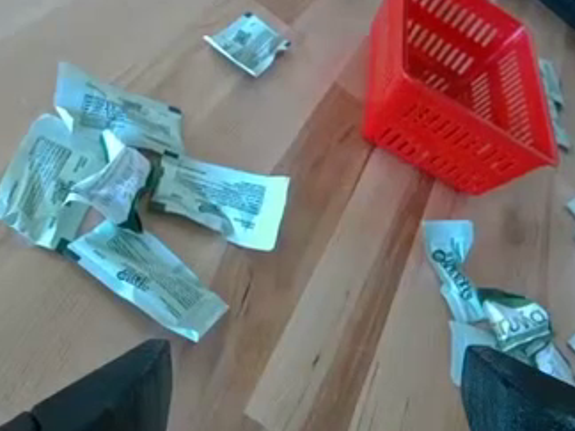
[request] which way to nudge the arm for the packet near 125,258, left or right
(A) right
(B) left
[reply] (B) left
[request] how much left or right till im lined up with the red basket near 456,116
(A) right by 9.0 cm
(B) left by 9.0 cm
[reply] (A) right by 9.0 cm
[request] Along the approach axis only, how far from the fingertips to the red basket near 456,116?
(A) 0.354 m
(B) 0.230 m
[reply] (B) 0.230 m
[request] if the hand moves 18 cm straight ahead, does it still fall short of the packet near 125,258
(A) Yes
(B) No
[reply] (B) No
